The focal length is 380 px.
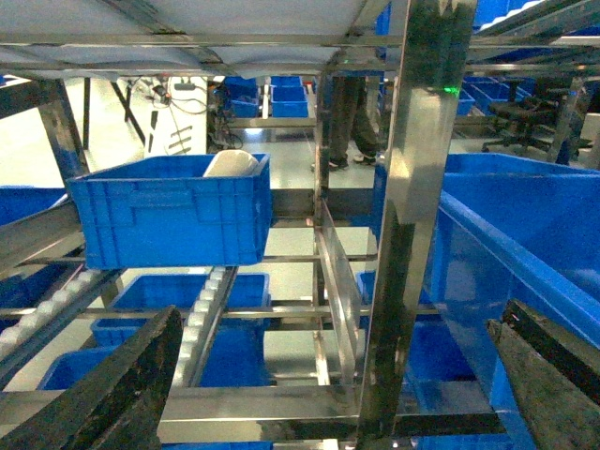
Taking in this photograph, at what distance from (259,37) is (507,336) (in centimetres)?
43.8

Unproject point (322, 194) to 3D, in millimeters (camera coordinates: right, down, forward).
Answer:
(36, -113, 1039)

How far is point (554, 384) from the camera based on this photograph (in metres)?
0.081

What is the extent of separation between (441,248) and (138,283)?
0.944m

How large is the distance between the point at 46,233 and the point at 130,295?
30.8 cm

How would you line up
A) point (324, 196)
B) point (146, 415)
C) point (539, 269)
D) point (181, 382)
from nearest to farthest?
point (146, 415) < point (539, 269) < point (181, 382) < point (324, 196)

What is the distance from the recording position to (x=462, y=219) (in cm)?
41.5

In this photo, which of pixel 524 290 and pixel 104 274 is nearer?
pixel 524 290

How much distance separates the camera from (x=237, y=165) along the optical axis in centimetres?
89.3

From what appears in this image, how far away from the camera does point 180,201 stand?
62.4 centimetres

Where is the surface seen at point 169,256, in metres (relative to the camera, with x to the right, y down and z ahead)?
(-0.241, 0.035, 0.661)

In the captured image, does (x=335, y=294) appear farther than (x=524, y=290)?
Yes

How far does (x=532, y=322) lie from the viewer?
0.289ft

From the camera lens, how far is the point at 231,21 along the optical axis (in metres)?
0.373

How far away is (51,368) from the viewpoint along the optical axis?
2.508ft

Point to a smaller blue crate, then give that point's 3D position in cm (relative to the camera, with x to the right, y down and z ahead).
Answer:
(170,211), at (-22.9, -4.1, 63.1)

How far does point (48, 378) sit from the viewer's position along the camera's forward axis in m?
0.742

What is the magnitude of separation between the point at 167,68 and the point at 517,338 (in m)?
0.715
